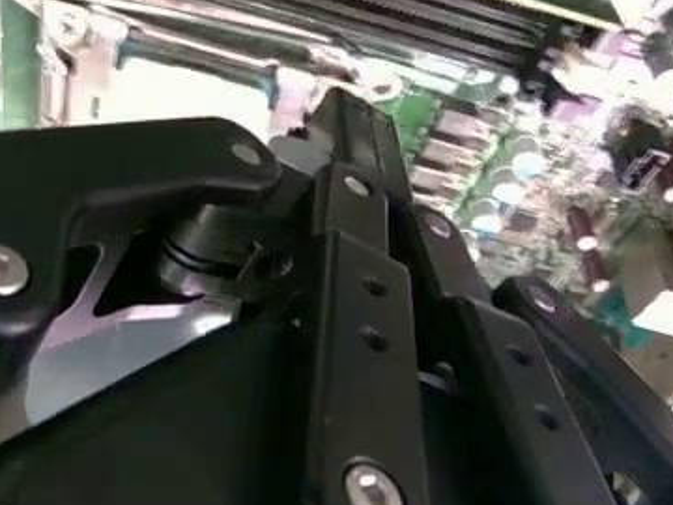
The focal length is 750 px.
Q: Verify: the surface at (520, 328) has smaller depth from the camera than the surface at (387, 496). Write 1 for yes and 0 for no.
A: 0
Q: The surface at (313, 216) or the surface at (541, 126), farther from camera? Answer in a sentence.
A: That would be the surface at (541, 126).
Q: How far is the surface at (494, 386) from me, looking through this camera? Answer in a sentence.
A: That's 87 mm.
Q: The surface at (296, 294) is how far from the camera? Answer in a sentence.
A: It's about 94 mm away.
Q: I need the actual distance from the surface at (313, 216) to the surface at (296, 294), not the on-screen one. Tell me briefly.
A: About 16 mm.
